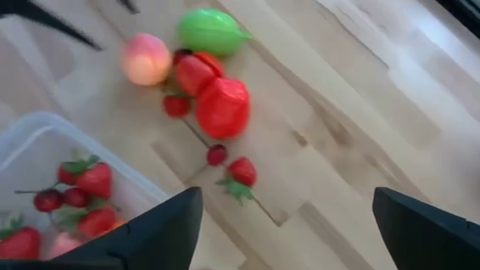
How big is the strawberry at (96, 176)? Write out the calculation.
Physical size ~ 3.2 cm
Edge pixels: (91, 195), (101, 162)
Size in pixels = sqrt((101 - 91)**2 + (195 - 162)**2) = 34 px
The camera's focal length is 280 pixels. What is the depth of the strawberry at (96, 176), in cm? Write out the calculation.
Distance = focal length * physical size / size in pixels = 280 * 3.2 / 34 = 26.4 cm
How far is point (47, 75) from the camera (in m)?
0.307
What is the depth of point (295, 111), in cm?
31.9
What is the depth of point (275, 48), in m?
0.337
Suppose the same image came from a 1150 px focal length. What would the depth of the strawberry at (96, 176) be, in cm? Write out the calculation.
Distance = focal length * physical size / size in pixels = 1150 * 3.2 / 34 = 108.2 cm
